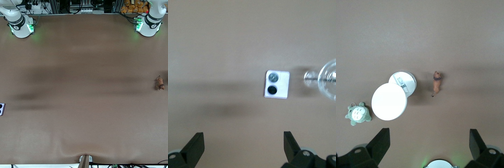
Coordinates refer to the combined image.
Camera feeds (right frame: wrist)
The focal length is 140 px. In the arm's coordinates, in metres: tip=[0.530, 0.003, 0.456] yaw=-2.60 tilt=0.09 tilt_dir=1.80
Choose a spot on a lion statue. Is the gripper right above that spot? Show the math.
Lion statue: at (436, 81)
Spot straight below the gripper: (438, 83)
Gap right in the picture ≈ -0.007 m
Gap up in the picture ≈ 0.009 m
Picture right, in the arm's axes = (cos(yaw), sin(yaw)) = (cos(-2.60), sin(-2.60)) = (-0.857, -0.516)
Picture up, in the arm's axes = (-sin(yaw), cos(yaw)) = (0.516, -0.857)
Move = gap right · picture right + gap up · picture up = -0.007 · (-0.857, -0.516) + 0.009 · (0.516, -0.857) = (0.011, -0.004) m
Target = tip + move = (0.530, 0.003) + (0.011, -0.004) = (0.541, -0.001) m
Length of the move = √(0.011² + (-0.004)²) = 0.012 m
Lined up (within 0.02 m)? 0.012 < 0.02, so yes
